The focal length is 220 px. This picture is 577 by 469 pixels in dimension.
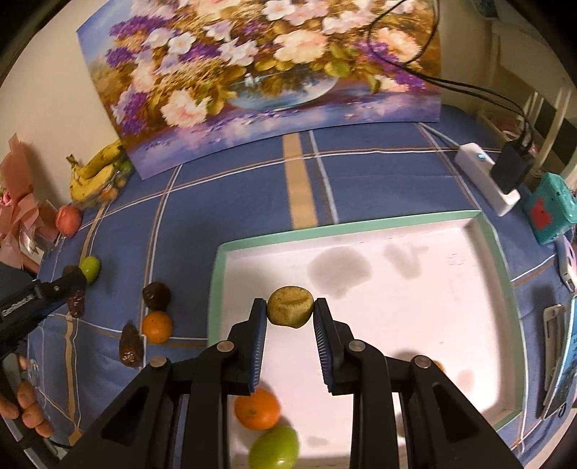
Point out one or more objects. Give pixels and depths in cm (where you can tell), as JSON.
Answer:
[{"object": "power strip", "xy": [487, 177]}, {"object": "flower painting", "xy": [260, 72], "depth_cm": 24.5}, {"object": "green fruit", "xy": [274, 449]}, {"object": "white tray", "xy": [397, 220], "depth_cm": 19.2}, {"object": "yellow-green fruit", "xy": [289, 306], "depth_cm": 10.7}]

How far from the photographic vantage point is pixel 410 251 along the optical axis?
0.200 meters

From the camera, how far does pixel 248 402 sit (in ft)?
0.453

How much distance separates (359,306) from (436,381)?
0.137 metres

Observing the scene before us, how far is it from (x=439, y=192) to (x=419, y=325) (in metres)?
0.168

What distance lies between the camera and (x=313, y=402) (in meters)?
0.154

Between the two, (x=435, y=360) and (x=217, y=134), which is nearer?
(x=435, y=360)

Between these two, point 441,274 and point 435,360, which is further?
point 441,274

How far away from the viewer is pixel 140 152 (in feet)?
1.042

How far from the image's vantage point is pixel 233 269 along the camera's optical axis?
225 mm

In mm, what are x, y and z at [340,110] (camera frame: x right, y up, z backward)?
(84, 217, -294)

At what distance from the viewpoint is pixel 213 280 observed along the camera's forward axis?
19.6 centimetres

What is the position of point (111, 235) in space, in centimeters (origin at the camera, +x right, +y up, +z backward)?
(-31.8, 2.3, -30.6)

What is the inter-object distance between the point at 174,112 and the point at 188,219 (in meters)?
0.190

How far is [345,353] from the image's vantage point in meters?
0.074

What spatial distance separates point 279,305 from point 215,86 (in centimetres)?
32.5

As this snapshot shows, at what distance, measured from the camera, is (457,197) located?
217 mm

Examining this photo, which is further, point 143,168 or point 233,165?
point 143,168
